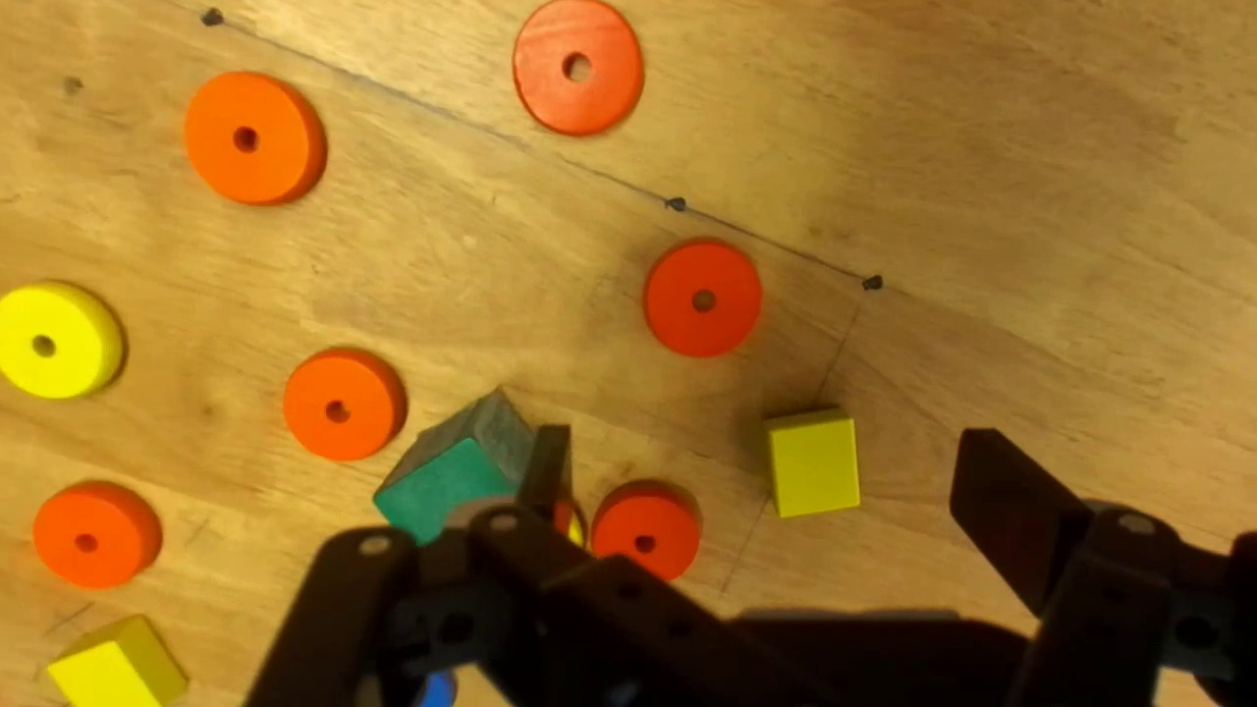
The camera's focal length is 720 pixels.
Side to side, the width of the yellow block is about 3 cm.
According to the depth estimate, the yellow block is 23 cm from the camera.
